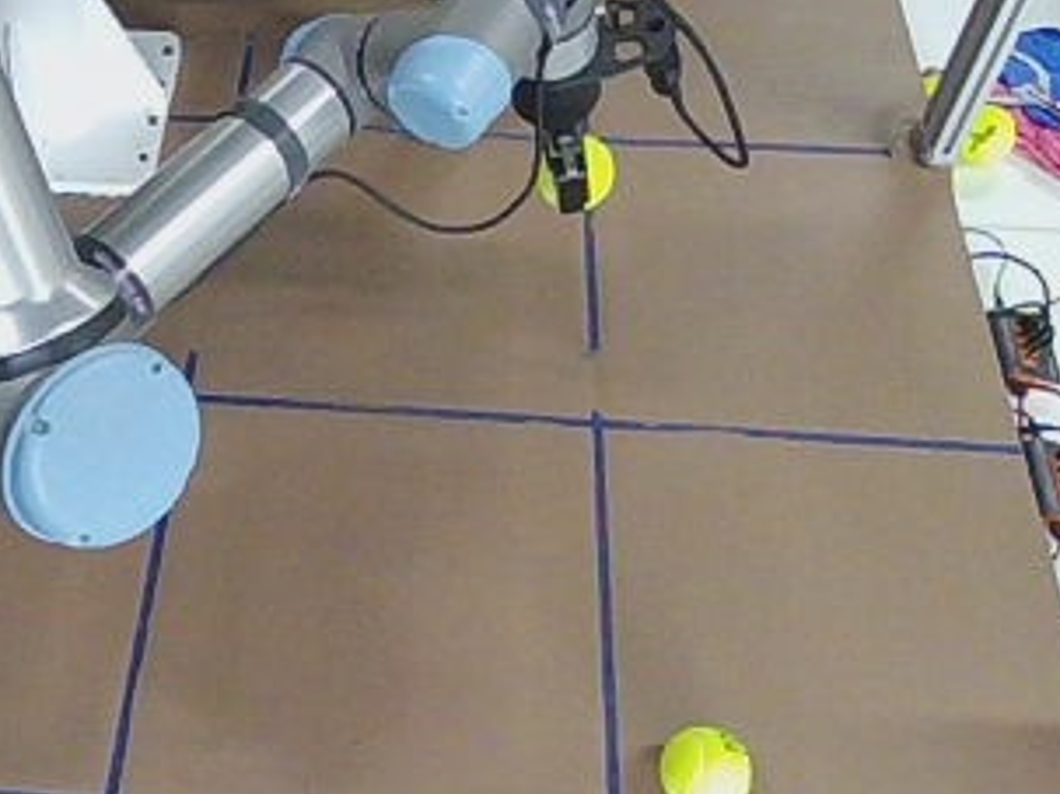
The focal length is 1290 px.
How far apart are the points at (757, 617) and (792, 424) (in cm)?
21.6
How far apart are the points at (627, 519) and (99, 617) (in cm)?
48.0
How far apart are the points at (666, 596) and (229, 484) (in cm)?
40.7
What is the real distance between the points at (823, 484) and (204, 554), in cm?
57.6
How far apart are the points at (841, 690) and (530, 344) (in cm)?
43.9
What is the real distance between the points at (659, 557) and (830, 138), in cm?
61.1
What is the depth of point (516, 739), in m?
1.058
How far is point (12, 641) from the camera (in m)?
1.103
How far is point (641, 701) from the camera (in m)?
1.077
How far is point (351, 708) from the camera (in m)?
1.070
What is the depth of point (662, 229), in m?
1.393
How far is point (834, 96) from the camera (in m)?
1.515
